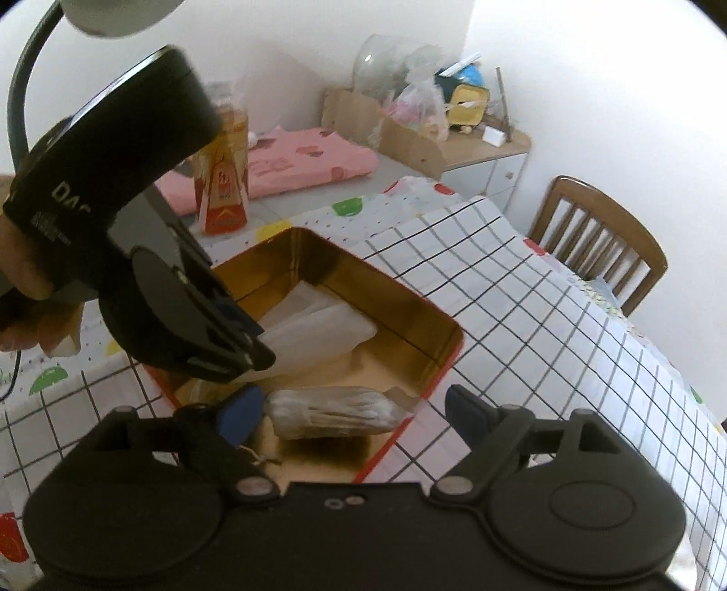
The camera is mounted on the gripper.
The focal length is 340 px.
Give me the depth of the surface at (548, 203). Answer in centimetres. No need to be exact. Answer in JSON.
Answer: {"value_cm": 92}
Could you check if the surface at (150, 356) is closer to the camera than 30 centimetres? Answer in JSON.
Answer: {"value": true}
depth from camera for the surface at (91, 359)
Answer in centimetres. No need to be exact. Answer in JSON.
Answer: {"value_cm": 23}
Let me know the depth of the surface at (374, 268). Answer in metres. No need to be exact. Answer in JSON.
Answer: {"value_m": 0.28}
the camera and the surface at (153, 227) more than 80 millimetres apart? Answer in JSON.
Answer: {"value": true}
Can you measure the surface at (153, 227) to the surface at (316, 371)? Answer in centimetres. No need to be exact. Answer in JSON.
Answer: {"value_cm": 18}
